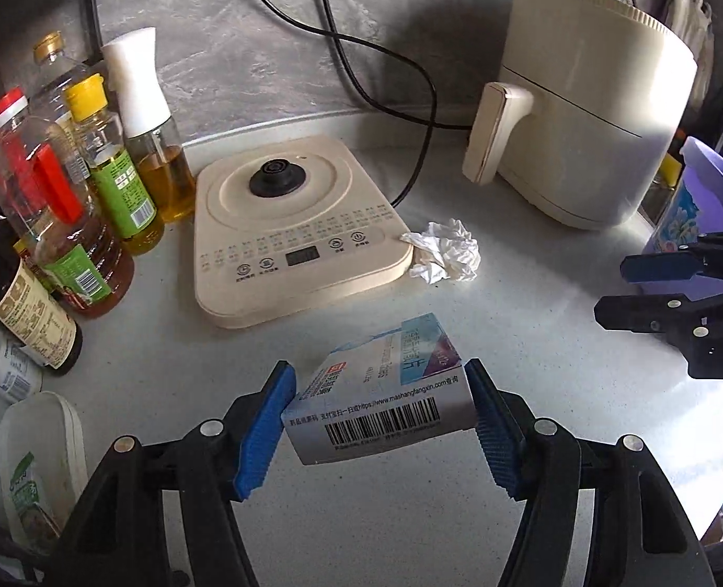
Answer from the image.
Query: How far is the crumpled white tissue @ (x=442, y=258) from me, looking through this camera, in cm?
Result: Approximately 24.5 centimeters.
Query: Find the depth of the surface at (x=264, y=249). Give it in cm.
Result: Approximately 23.4 centimeters.
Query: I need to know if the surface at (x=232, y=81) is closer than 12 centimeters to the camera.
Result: No.
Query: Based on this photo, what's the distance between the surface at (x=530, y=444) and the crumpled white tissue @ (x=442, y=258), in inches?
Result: Approximately 7.5 inches.
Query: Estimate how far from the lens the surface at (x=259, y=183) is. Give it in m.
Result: Approximately 0.277 meters.
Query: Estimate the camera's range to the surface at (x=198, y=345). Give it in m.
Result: Approximately 0.214 meters.
